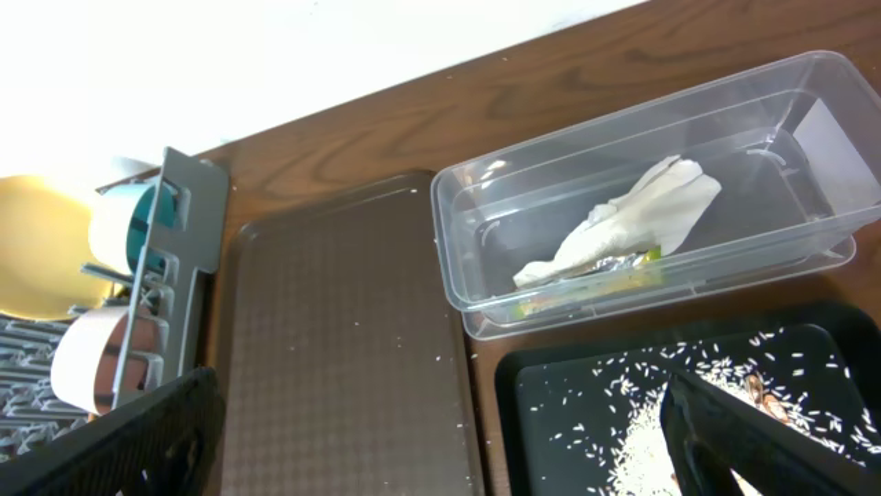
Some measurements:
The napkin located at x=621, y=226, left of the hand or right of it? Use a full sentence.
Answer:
Relative to the end effector, the napkin located at x=621, y=226 falls on the right.
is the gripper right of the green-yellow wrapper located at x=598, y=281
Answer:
No
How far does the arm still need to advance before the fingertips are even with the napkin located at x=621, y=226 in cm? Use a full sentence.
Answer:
The forward distance from the fingertips along the gripper's axis to the napkin located at x=621, y=226 is 29.0 cm.
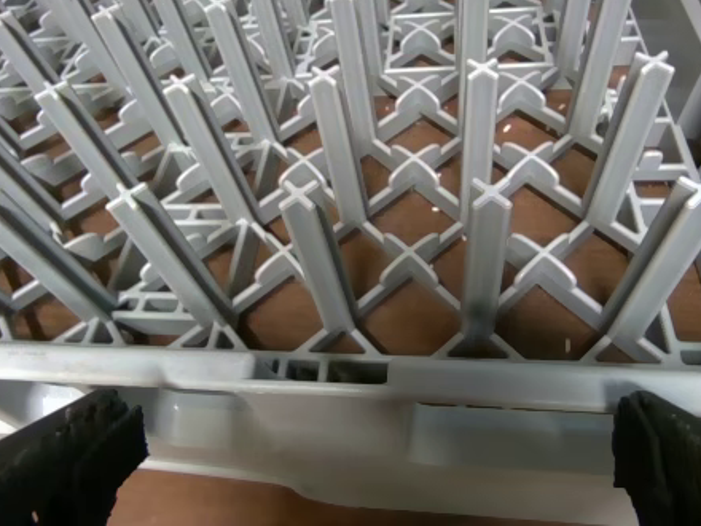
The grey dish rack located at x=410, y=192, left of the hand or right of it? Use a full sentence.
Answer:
Relative to the end effector, the grey dish rack located at x=410, y=192 falls on the right.
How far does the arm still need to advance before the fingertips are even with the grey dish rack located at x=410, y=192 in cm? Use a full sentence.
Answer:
The forward distance from the fingertips along the gripper's axis to the grey dish rack located at x=410, y=192 is 16.5 cm.
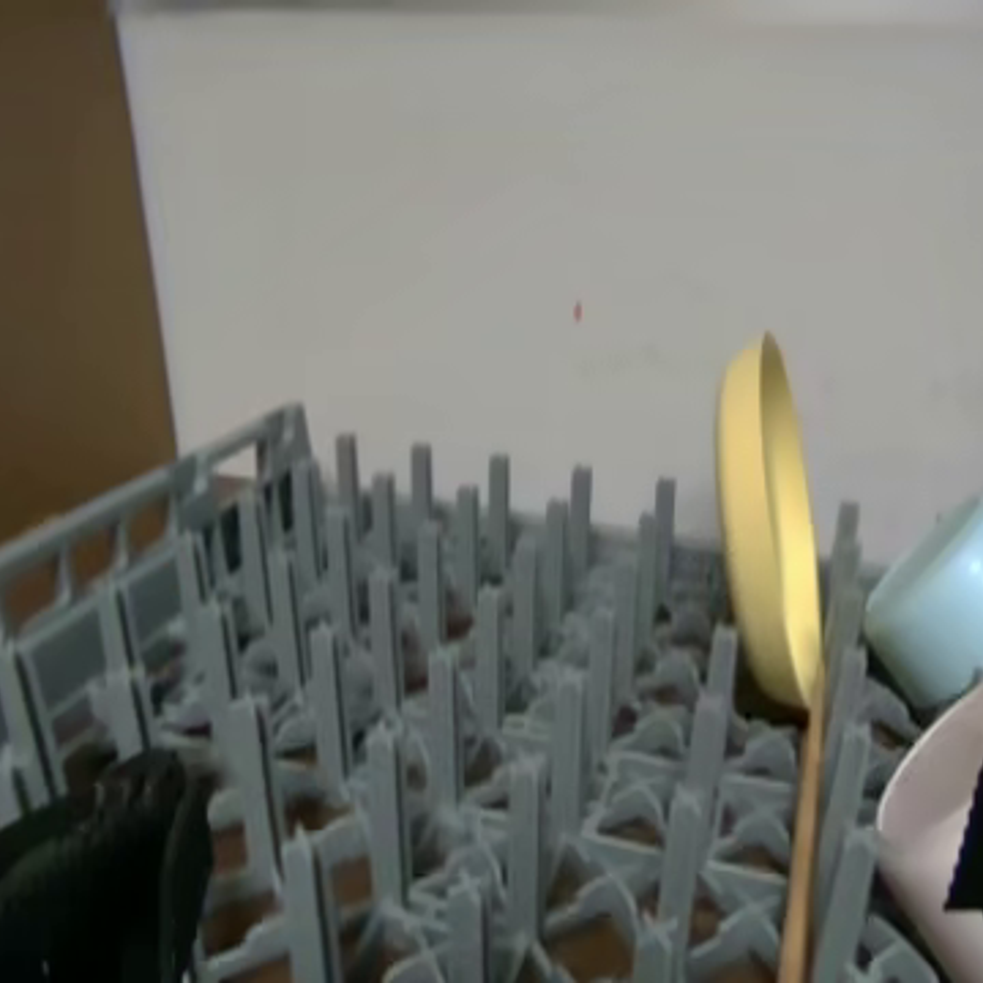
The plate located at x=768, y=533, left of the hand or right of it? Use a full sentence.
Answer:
Relative to the end effector, the plate located at x=768, y=533 falls on the right.
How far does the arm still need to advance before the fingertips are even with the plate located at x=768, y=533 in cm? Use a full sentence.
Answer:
The forward distance from the fingertips along the gripper's axis to the plate located at x=768, y=533 is 23.9 cm.
